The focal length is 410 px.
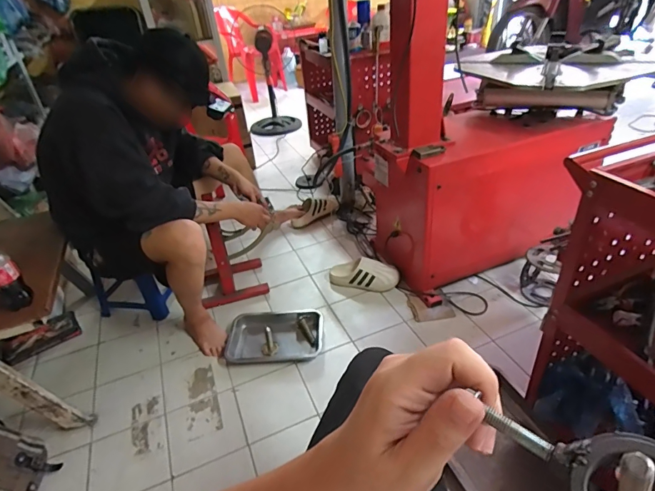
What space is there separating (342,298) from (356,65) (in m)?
0.967

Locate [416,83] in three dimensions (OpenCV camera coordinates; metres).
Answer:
(0.244, -0.446, 1.121)

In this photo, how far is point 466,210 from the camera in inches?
64.23

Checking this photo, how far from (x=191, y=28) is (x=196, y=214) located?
1578mm

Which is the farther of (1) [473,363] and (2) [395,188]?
(2) [395,188]

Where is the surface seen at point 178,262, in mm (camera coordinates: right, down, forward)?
(-400, 47, 1102)

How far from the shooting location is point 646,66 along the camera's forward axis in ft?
3.582

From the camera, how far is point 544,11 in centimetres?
229.6

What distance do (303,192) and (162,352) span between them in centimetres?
109.0

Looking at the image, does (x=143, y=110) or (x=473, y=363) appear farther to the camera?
(x=143, y=110)

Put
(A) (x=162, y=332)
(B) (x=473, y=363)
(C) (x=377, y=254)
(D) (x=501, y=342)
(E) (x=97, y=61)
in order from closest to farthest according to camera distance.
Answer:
(B) (x=473, y=363)
(E) (x=97, y=61)
(D) (x=501, y=342)
(A) (x=162, y=332)
(C) (x=377, y=254)

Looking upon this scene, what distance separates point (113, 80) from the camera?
1009 millimetres

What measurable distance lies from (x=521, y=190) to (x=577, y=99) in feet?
1.100

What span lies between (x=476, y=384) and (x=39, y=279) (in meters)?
1.124

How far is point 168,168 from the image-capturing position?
1318 millimetres

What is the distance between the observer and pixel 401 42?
1.072 metres

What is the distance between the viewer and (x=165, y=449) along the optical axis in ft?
3.493

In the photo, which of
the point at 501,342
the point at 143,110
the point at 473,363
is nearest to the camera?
the point at 473,363

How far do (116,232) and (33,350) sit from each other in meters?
0.543

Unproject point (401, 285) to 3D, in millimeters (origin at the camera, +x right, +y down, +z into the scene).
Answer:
(270, 146, 1481)

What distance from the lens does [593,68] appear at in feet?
4.059

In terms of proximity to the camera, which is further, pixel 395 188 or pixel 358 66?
pixel 358 66

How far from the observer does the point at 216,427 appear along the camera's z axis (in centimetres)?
110.5
